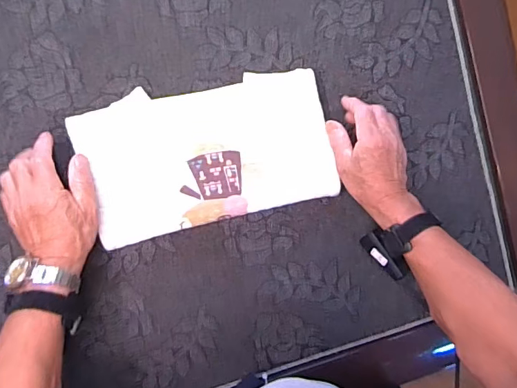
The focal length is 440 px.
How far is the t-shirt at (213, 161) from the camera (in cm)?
58.0
